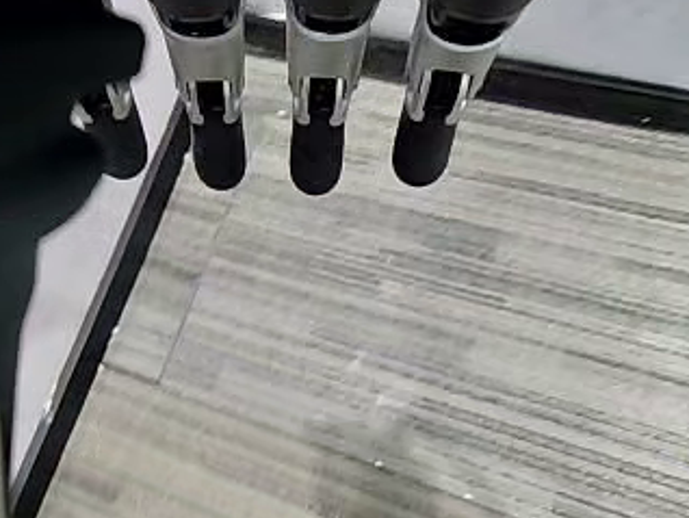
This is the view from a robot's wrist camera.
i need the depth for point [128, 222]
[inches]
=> approximately 27.0 in
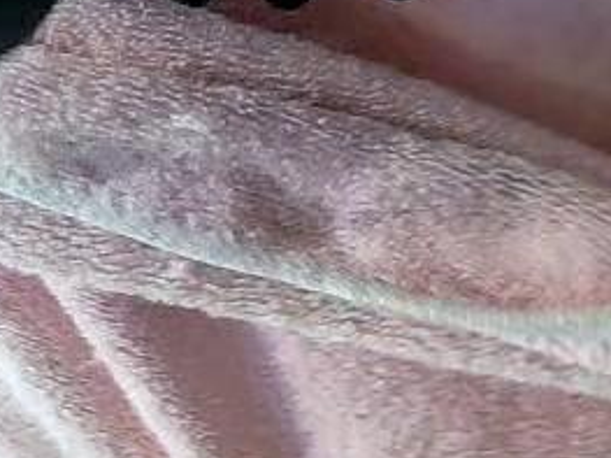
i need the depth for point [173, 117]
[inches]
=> approximately 5.8 in
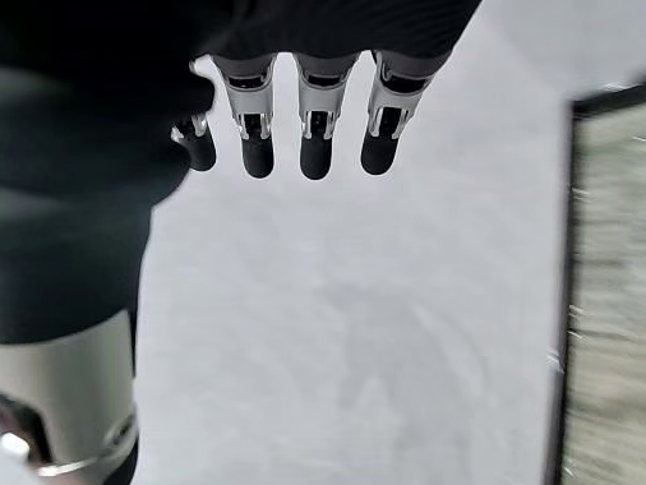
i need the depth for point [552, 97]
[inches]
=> approximately 29.5 in
